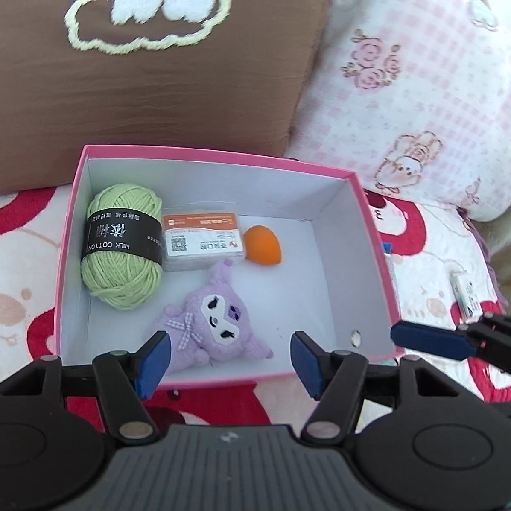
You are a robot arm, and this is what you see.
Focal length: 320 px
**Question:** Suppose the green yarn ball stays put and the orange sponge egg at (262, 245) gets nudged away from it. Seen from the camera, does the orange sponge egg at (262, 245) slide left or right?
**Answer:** right

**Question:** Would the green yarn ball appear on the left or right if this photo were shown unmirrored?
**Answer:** left

